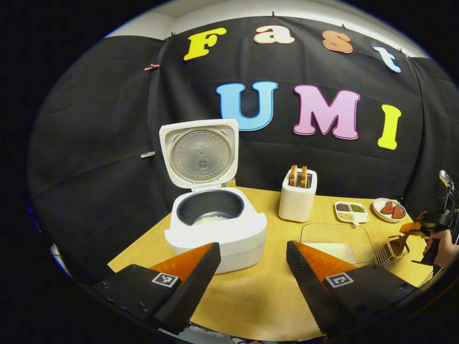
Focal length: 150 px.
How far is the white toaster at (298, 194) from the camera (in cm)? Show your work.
Actual size ≈ 12.0 cm
Edge pixels: (281, 192), (314, 197)
Apparent size = √((314 − 281)² + (197 − 192)²) = 33 px
Depth = focal length × actual size ÷ apparent size = 150 × 12.0 ÷ 33 = 54.5 cm
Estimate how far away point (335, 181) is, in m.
0.768
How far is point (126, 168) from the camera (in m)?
0.698
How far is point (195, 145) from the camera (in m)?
0.438
